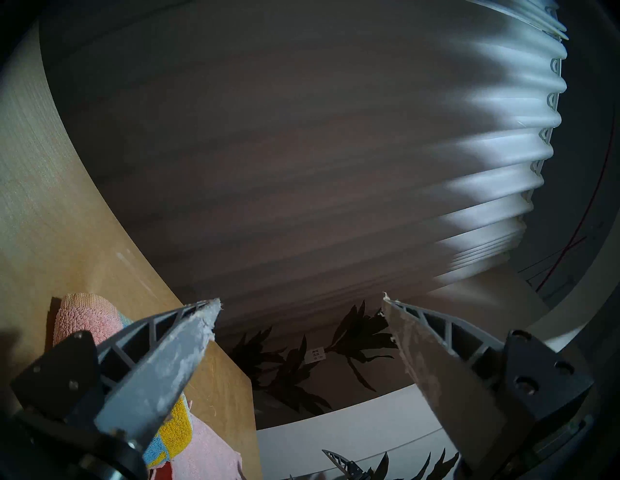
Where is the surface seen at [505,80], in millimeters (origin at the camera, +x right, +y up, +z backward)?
(940, 743, -869)

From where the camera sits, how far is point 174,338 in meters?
0.070

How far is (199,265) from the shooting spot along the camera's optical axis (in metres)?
1.079

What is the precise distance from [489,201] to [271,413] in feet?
5.820

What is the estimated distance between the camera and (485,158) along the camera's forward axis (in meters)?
1.130

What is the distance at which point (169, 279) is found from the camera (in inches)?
42.67

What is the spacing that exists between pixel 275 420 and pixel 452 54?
190.1cm

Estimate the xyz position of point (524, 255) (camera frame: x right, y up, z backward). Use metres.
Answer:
(2.015, -0.159, -1.865)

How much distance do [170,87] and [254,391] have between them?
4.820 ft

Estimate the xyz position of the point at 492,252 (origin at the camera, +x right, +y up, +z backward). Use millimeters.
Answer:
(1484, -112, -1702)

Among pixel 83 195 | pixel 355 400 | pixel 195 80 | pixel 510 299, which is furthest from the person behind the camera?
pixel 510 299

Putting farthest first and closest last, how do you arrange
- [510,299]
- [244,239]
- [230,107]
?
[510,299], [244,239], [230,107]

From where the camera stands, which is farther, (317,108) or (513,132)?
(513,132)

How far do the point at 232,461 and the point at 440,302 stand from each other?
5.912 ft

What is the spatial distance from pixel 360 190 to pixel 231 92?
644mm

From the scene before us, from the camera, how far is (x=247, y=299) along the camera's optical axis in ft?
4.249

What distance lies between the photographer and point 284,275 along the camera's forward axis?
4.110ft

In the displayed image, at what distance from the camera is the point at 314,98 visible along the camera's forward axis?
0.770 metres

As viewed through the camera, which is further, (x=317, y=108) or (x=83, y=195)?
(x=317, y=108)

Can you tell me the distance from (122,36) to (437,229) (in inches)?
65.72

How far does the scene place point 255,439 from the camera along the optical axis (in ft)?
2.122

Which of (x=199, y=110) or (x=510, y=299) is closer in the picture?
(x=199, y=110)

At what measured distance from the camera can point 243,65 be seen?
65.7 centimetres
